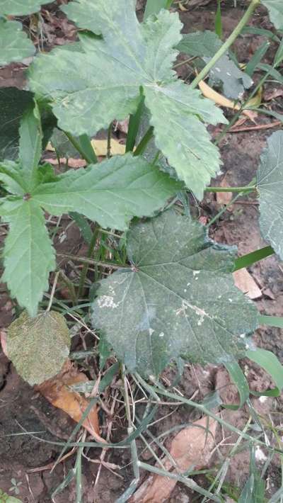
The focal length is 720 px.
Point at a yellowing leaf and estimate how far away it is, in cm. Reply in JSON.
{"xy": [100, 147], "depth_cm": 86.8}
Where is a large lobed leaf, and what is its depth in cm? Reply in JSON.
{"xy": [174, 299], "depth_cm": 60.5}
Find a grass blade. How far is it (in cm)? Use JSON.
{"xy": [252, 258], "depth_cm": 68.0}
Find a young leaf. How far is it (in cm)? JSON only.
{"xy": [124, 78], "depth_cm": 59.0}
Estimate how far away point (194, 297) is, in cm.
60.4
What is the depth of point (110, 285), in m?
0.607
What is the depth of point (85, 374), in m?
0.736
